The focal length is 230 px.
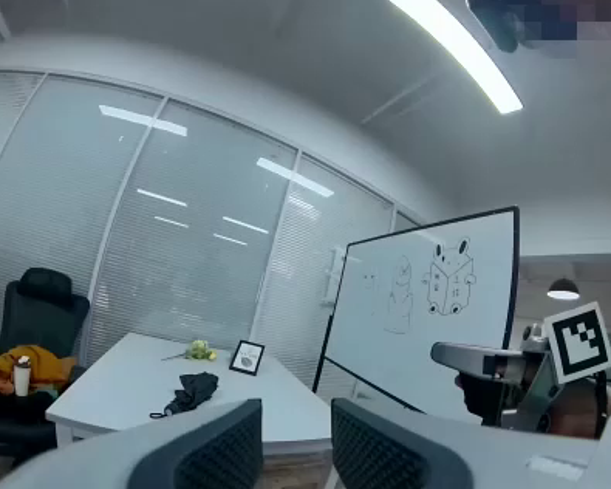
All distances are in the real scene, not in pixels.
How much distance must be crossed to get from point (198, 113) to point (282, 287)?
4.779 ft

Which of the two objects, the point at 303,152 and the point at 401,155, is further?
the point at 401,155

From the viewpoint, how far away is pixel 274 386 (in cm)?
100.6

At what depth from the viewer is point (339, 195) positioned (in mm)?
2082

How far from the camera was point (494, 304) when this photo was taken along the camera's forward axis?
29.54 inches

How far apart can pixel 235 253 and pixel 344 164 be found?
4.215ft

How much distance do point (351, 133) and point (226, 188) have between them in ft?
4.52

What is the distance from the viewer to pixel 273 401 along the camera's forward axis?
82.4 centimetres

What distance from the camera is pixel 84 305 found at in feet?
3.40

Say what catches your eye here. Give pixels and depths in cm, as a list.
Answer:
- umbrella (192, 392): 59.4 cm

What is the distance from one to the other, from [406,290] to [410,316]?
0.15 metres

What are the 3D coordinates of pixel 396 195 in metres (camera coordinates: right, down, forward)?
(0.973, -0.540, 2.449)

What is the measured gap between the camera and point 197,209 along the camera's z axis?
1507 millimetres

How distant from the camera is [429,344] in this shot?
925 mm

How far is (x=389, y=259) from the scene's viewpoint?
1.39 meters

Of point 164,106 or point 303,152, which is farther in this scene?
point 303,152

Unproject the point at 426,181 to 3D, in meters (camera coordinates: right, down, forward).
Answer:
(1.482, -0.809, 2.745)

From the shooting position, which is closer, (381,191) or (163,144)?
(163,144)
